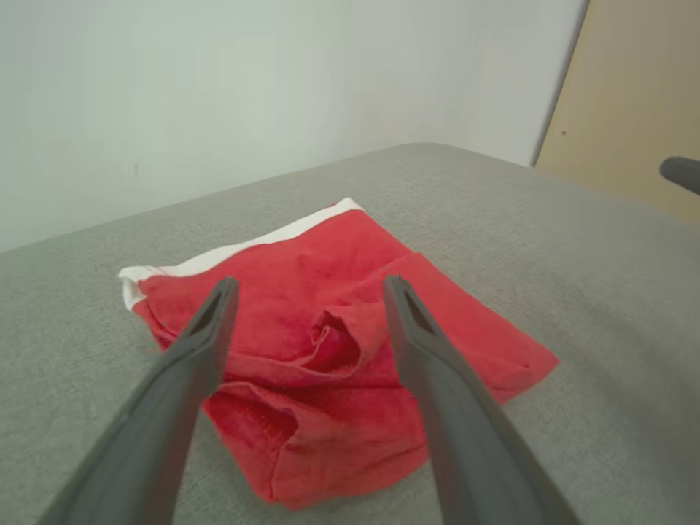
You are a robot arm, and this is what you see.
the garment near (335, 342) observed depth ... 6 in
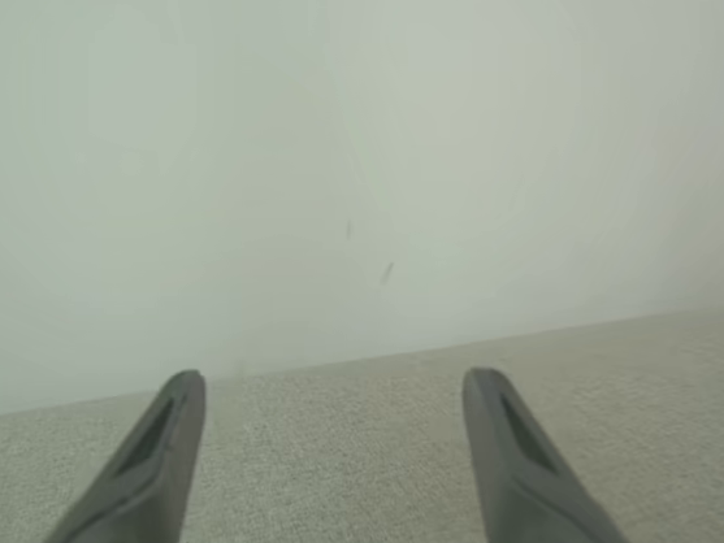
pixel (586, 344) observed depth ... 15 in
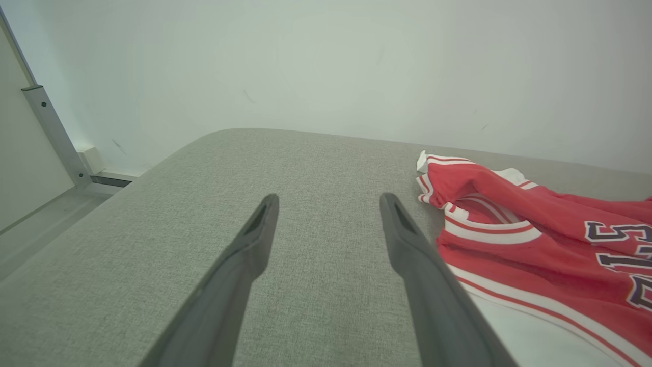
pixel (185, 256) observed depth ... 9 in
